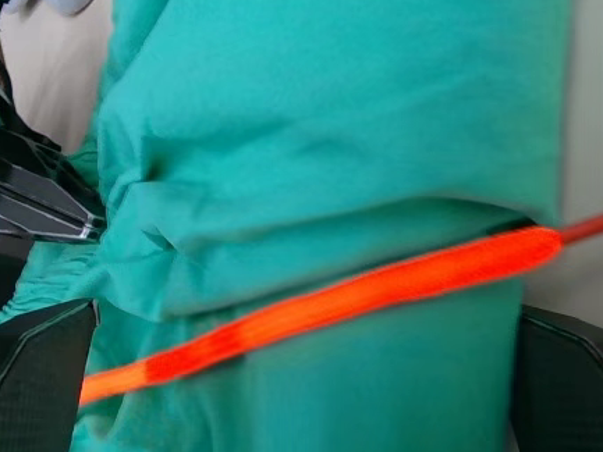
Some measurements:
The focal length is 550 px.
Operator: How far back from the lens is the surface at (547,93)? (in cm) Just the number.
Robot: 9.2
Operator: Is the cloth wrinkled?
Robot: Yes, it has visible folds and creases.
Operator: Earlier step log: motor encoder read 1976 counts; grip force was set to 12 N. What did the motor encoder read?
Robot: 1976 counts
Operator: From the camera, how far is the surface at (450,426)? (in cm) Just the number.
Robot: 8.4
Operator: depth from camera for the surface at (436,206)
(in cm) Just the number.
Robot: 8.8
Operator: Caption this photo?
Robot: Bright orange-red strip across teal cloth
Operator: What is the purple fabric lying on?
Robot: The fabric is teal green, not purple, and it lies on a pale surface.
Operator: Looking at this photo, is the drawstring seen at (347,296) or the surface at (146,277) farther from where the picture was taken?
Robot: surface at (146,277)
